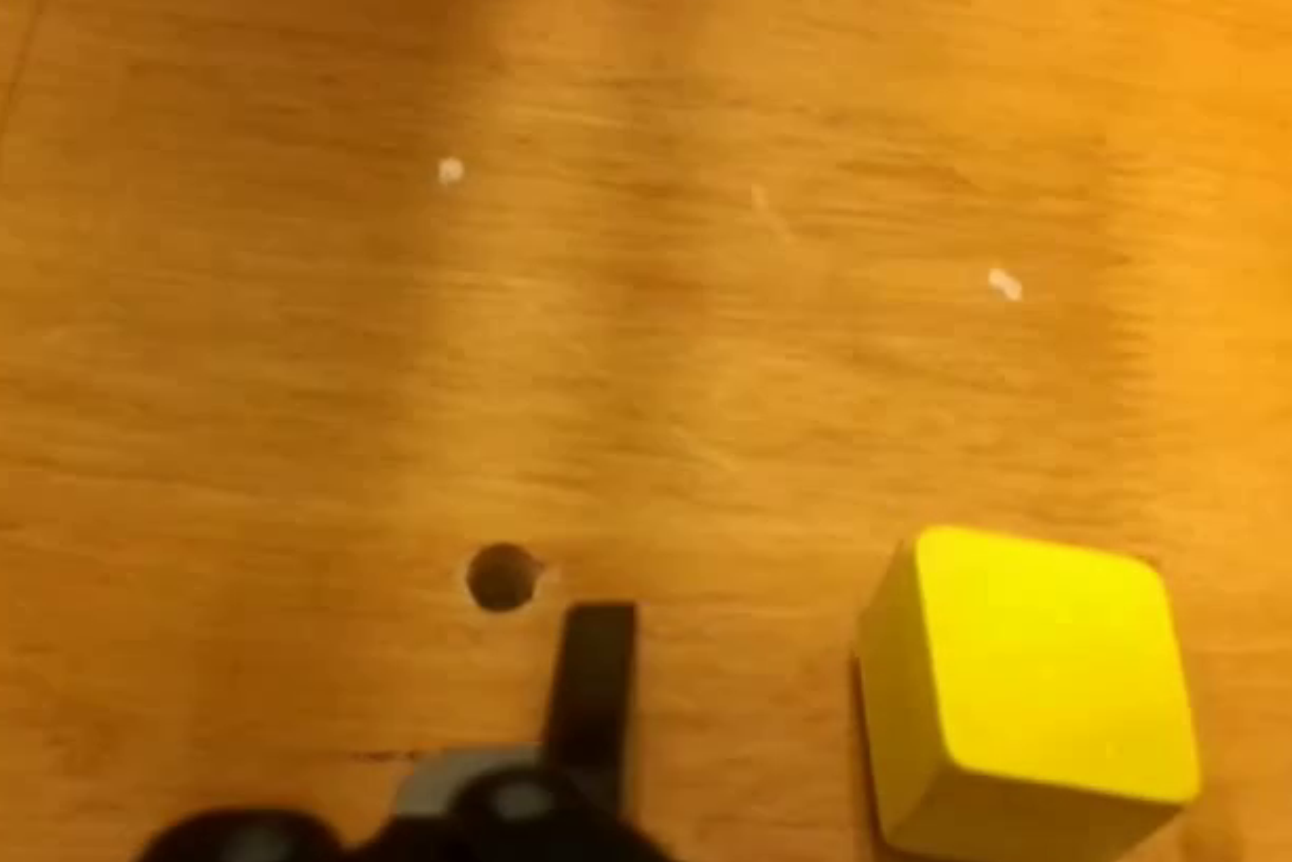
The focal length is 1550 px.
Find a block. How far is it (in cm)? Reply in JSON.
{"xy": [1065, 666], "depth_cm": 19.6}
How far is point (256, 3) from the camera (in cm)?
25.7
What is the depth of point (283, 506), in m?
0.221
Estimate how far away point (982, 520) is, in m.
0.229
